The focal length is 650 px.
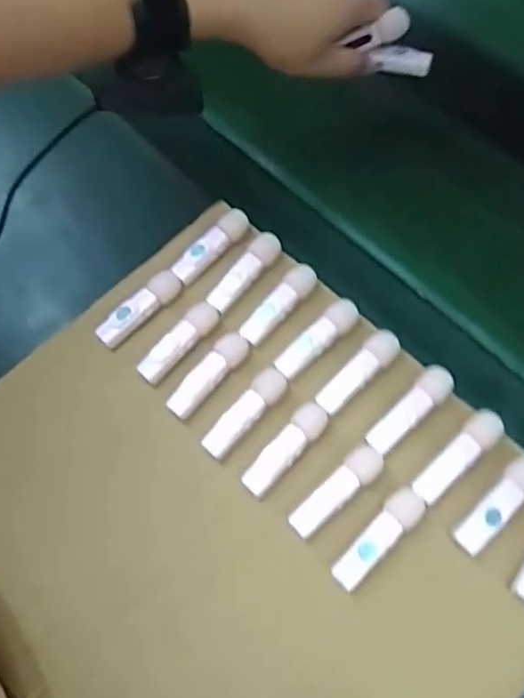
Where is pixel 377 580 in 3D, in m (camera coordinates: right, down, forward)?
(0.065, 0.128, 0.365)

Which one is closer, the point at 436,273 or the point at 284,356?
the point at 284,356

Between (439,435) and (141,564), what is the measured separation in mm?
193

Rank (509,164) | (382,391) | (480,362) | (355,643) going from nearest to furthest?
(355,643), (382,391), (480,362), (509,164)

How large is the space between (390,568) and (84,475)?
19.5cm

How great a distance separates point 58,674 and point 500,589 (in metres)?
0.244

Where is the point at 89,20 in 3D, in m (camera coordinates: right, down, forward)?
(-0.099, -0.189, 0.375)

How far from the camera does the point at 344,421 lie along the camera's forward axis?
409 mm

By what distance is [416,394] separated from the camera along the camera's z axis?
1.279ft

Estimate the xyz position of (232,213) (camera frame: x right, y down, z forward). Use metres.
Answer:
(-0.020, -0.095, 0.460)

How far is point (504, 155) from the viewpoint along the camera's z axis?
1.867ft

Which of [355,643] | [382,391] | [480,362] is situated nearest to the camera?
[355,643]

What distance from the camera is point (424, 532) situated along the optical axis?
371mm

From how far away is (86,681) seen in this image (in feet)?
1.177

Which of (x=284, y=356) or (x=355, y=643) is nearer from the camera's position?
(x=355, y=643)

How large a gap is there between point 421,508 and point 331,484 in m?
0.052

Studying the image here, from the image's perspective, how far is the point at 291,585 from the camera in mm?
370

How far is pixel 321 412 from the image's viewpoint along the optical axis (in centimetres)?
39.7

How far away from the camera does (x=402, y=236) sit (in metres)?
0.520

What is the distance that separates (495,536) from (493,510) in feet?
0.045

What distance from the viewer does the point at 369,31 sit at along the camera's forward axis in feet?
1.511

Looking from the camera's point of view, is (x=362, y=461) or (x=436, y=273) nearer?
(x=362, y=461)

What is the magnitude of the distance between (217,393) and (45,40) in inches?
9.12
